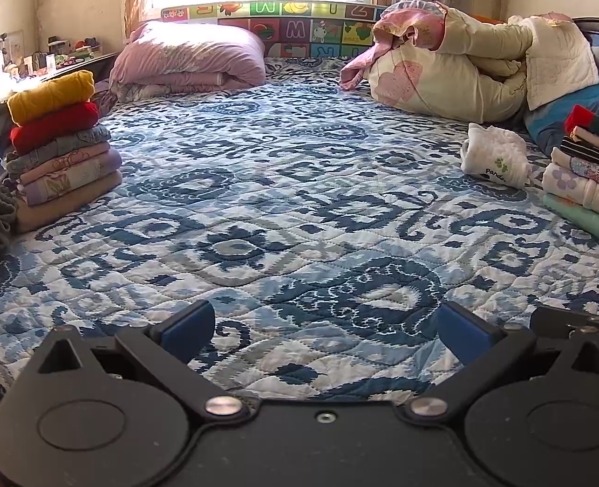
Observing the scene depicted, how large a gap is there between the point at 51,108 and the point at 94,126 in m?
0.104

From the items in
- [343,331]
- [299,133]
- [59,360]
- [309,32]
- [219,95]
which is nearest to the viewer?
[59,360]

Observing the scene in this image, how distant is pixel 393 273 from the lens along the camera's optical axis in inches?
16.95

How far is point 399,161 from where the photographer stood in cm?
71.7

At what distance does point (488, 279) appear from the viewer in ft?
1.342

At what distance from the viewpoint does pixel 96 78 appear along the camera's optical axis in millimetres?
1600

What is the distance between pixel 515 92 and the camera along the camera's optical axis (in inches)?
34.70

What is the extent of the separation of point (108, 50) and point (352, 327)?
2147 millimetres

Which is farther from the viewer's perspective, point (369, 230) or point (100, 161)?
point (100, 161)

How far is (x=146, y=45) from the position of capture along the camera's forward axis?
115.2 cm

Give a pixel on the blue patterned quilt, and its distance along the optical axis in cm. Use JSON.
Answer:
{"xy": [279, 212], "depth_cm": 54.0}

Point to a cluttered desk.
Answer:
(46, 58)

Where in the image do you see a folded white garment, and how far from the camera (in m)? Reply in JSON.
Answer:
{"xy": [496, 156], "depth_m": 0.624}

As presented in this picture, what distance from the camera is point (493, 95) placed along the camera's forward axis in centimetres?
88.6

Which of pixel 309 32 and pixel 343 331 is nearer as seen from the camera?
pixel 343 331

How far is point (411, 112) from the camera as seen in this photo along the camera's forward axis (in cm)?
111.0

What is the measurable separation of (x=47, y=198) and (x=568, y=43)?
149.8 cm

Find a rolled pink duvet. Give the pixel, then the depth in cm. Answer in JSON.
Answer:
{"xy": [186, 58], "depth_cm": 119.8}

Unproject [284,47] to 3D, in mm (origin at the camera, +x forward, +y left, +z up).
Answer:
(1720, 99, 1086)

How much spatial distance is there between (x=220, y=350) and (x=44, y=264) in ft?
1.070

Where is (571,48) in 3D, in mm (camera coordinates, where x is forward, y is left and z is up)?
(746, -897, 643)
